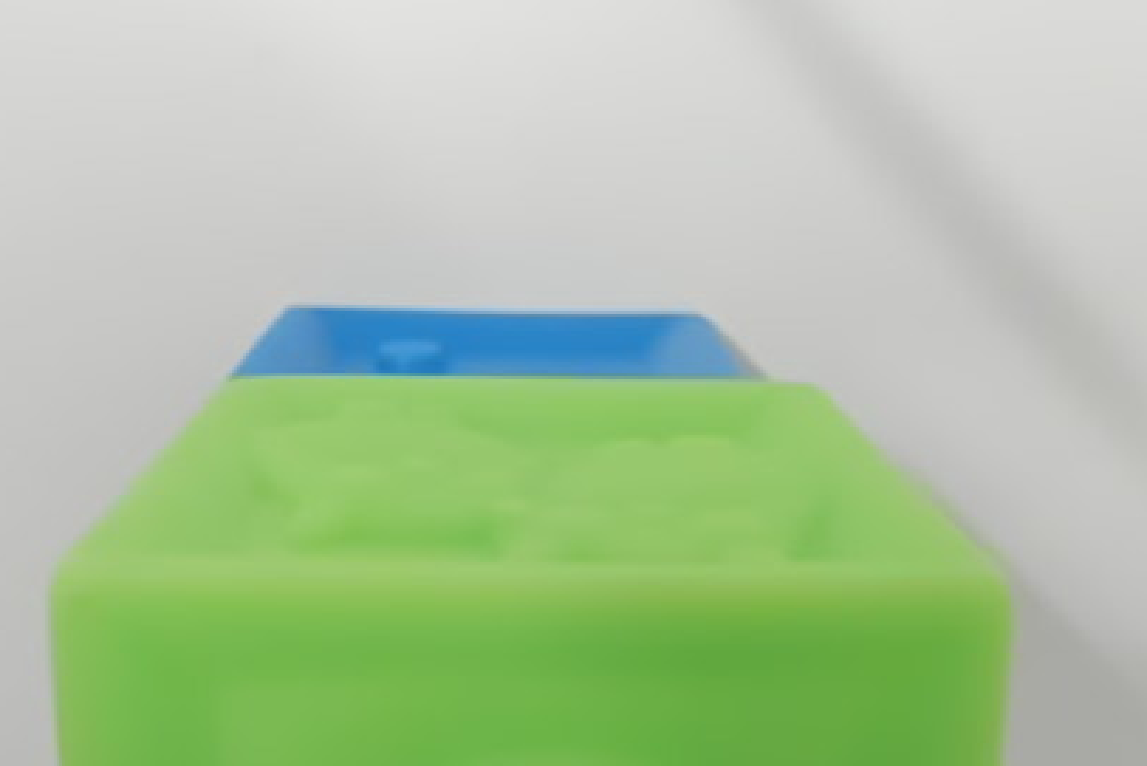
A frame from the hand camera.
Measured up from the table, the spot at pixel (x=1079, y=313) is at 0.0 centimetres.
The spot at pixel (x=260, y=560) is 9.9 centimetres above the table.
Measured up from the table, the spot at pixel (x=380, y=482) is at 8.3 centimetres.
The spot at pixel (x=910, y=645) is 10.2 centimetres above the table.
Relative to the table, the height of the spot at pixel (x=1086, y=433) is 0.0 centimetres.
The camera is 17.7 centimetres above the table.
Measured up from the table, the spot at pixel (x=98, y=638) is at 10.3 centimetres.
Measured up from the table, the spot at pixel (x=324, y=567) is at 10.0 centimetres.
